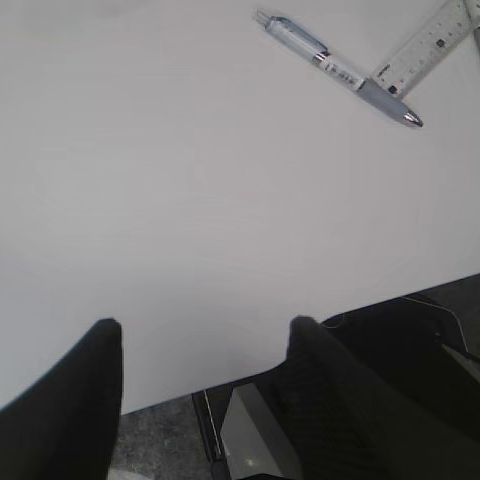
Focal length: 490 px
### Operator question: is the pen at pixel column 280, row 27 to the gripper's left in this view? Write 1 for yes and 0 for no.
0

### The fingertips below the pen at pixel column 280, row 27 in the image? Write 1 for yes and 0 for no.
1

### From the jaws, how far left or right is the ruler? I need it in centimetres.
right by 19.5

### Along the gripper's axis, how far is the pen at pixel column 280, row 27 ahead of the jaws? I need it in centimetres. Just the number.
29.3

